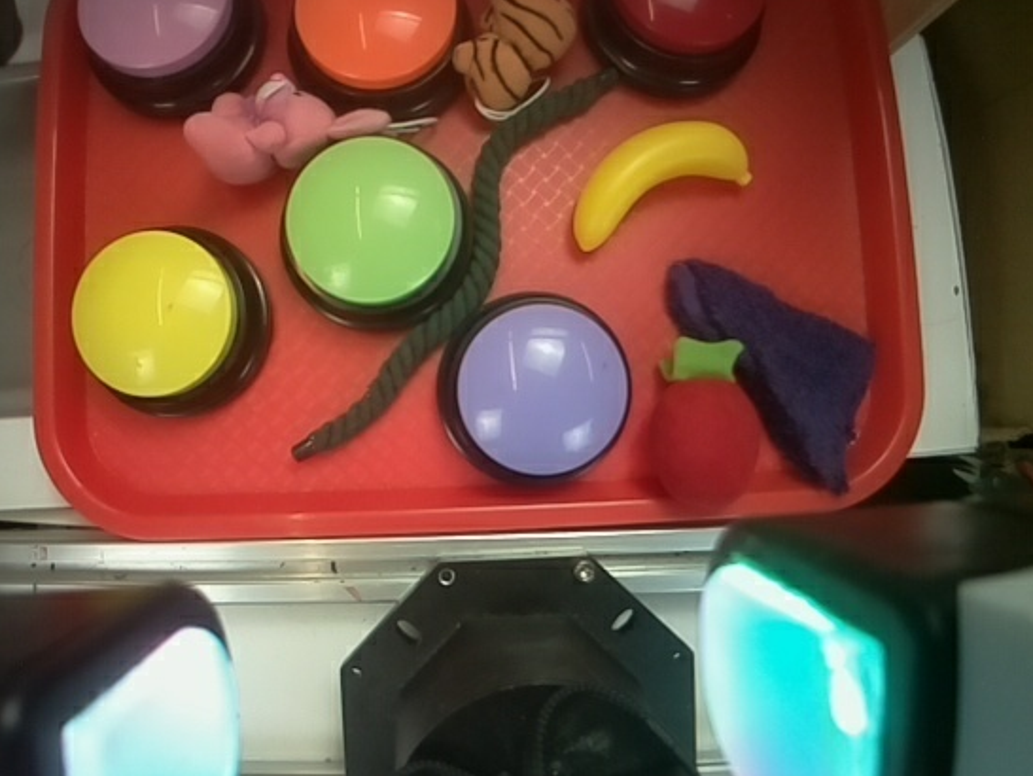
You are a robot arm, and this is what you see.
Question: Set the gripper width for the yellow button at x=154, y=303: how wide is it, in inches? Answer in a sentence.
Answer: The true width of the yellow button at x=154, y=303 is 2.8 in.

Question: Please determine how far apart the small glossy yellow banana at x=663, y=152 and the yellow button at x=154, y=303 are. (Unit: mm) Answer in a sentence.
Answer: Taking depth into account, the small glossy yellow banana at x=663, y=152 and the yellow button at x=154, y=303 are 226 mm apart.

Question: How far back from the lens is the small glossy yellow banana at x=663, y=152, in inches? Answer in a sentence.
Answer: The camera is separated from the small glossy yellow banana at x=663, y=152 by 10.6 in.

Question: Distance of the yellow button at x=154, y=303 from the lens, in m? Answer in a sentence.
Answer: The yellow button at x=154, y=303 has a depth from the camera of 0.255 m.

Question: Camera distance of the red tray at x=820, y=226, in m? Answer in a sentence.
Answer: The red tray at x=820, y=226 sits 0.291 m from the camera.

